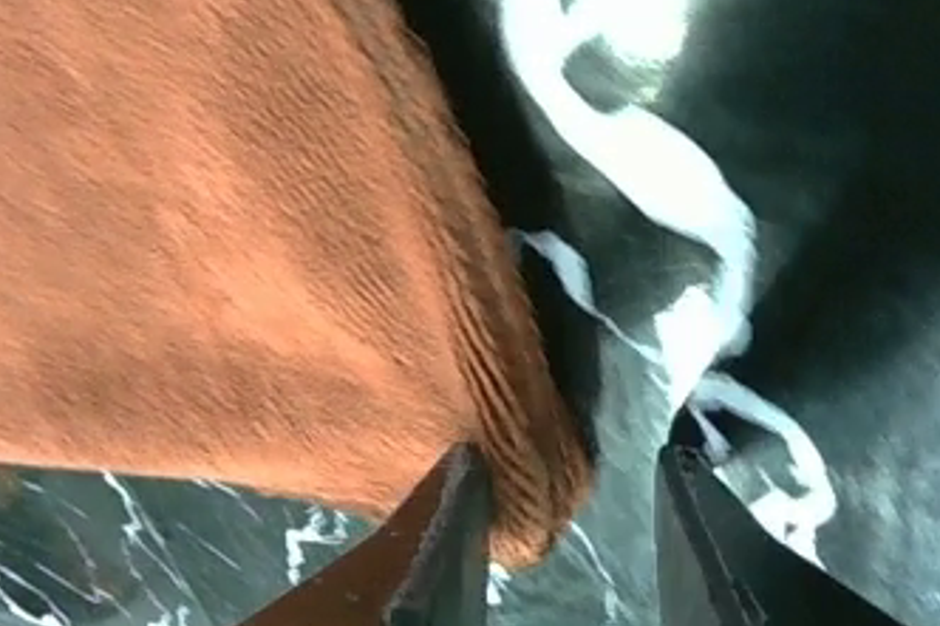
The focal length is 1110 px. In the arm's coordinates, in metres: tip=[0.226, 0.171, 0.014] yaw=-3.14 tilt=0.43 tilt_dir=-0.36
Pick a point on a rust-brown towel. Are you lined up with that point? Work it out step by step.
Rust-brown towel: at (72, 162)
Where the gripper would land: (574, 465)
Gap right in the image: about -0.074 m
Gap up in the image: about 0.031 m
Image right, in the arm's axes = (cos(yaw), sin(yaw)) = (cos(-3.14), sin(-3.14)) = (-1.000, -0.002)
Image up, in the arm's axes = (-sin(yaw), cos(yaw)) = (0.002, -1.000)
Move = gap right * image right + gap up * image up = -0.074 * (-1.000, -0.002) + 0.031 * (0.002, -1.000) = (0.074, -0.031) m
Goal = tip + move = (0.226, 0.171) + (0.074, -0.031) = (0.300, 0.140) m
Length of the move = sqrt(0.074^2 + (-0.031)^2) = 0.080 m
Lined up (within 0.02 m)? 0.080 >= 0.02, so no
